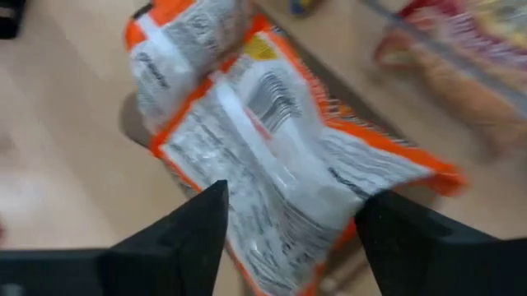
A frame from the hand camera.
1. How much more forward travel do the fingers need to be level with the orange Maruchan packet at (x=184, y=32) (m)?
0.063 m.
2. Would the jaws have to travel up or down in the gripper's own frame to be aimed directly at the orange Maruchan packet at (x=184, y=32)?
Up.
